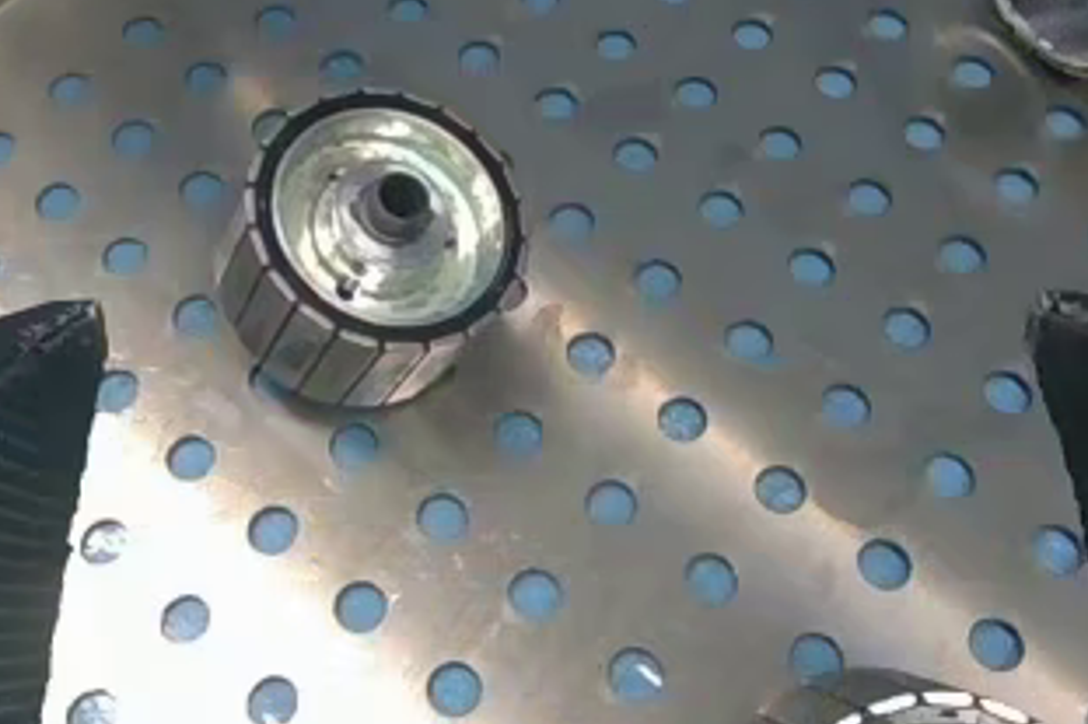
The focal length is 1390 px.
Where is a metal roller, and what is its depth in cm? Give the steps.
Position in the image: (372, 257)
Opposite edges: (328, 403), (431, 105)
Apparent span = sqrt((431 - 328)^2 + (403 - 105)^2) = 315 px
Real span ≈ 4.5 cm
Distance from the camera = focal length * real span / apparent span = 1390 * 4.5 / 315 = 19.9 cm
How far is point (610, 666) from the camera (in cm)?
18.5
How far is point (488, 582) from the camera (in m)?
0.19
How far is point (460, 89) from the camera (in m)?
0.24
